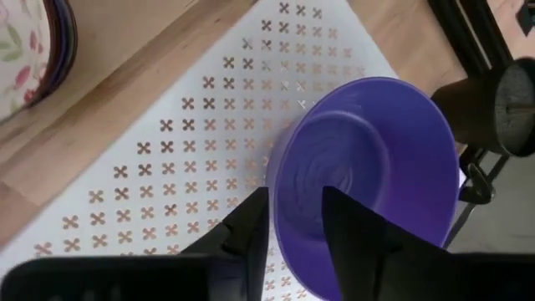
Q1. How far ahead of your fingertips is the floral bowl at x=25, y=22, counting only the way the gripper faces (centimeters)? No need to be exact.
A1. 7cm

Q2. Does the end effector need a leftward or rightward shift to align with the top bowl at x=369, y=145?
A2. Right

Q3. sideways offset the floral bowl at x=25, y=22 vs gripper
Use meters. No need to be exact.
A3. 0.15m left

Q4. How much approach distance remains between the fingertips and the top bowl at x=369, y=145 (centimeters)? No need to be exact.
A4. 8cm

